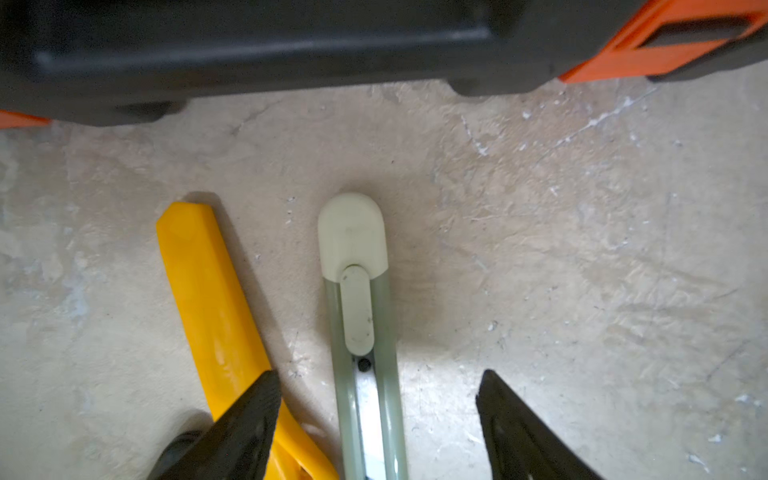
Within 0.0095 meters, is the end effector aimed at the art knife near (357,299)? no
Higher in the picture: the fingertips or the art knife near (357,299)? the art knife near (357,299)
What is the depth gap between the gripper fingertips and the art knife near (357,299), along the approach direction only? approx. 0.021 meters
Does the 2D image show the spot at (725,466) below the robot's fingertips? yes
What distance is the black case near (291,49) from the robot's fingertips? approx. 0.102 meters
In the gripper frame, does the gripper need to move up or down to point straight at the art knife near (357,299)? up
